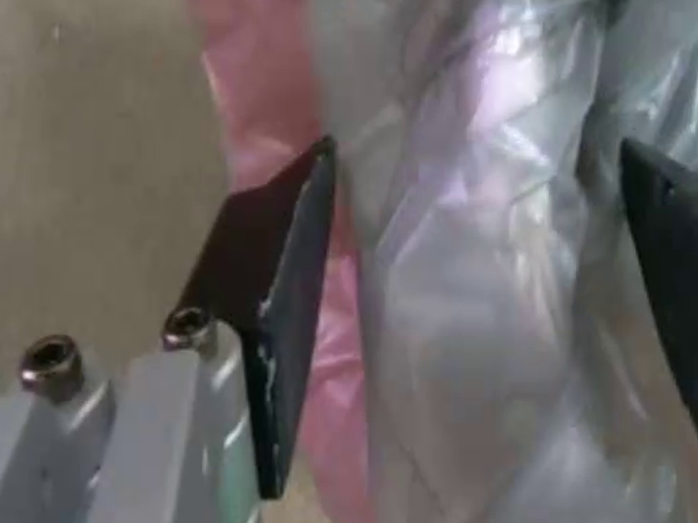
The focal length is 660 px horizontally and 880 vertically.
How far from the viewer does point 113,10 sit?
0.373 m

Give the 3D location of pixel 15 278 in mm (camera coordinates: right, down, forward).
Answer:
(-159, 5, 340)

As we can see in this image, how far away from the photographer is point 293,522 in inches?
13.59

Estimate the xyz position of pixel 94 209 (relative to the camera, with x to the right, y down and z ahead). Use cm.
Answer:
(-12.8, -2.1, 35.2)

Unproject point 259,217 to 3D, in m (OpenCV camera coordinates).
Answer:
(-0.014, -0.005, 0.107)

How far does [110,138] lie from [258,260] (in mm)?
289

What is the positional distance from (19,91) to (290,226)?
0.305 metres

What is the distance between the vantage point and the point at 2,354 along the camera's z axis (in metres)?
0.333

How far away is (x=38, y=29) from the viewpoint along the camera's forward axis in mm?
364

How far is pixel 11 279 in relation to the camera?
33.9 cm

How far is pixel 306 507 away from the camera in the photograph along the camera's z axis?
1.141 ft

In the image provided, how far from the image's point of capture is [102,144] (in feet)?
1.179

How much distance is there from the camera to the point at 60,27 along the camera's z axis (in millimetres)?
366

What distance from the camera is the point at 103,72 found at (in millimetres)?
366
